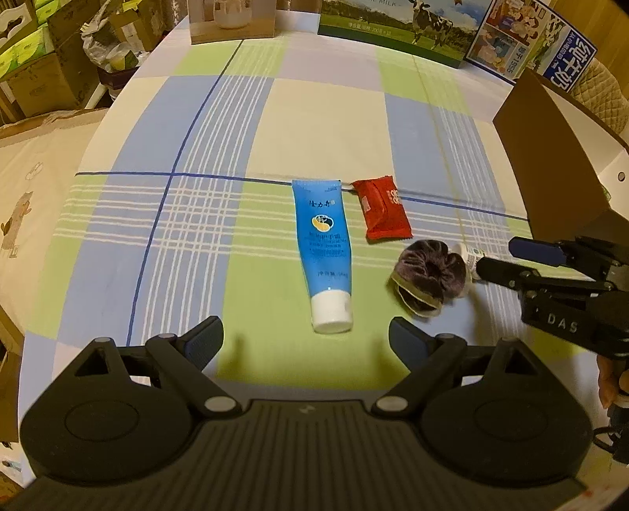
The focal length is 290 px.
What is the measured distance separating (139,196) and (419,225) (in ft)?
0.865

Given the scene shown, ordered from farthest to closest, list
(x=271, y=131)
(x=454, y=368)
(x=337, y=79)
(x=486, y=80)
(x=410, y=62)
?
(x=486, y=80) > (x=410, y=62) > (x=337, y=79) > (x=271, y=131) > (x=454, y=368)

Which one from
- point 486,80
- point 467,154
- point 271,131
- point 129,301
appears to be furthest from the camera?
point 486,80

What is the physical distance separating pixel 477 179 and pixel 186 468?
1.202 feet

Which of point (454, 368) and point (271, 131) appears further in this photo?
point (271, 131)

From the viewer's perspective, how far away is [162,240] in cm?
22.4

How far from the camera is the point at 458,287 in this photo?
20.1cm

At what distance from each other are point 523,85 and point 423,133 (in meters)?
0.185

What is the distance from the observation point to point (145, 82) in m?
0.309

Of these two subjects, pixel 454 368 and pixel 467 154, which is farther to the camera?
pixel 467 154

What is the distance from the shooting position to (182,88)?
0.307 metres

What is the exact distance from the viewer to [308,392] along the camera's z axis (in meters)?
0.188

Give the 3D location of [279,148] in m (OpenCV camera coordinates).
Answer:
(-0.028, -0.100, 0.279)

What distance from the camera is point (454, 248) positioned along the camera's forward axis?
239mm

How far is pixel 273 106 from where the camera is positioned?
0.306 m

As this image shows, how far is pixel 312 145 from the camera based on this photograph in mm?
286

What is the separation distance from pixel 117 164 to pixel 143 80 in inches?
6.31

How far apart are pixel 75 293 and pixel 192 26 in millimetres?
401

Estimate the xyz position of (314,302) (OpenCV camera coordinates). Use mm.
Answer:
(5, 36, 197)

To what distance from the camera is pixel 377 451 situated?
0.150 feet

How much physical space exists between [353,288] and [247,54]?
36.0 centimetres

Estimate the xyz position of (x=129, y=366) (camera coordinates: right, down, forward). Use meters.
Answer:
(-0.060, 0.040, 0.080)

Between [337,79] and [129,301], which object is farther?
[337,79]
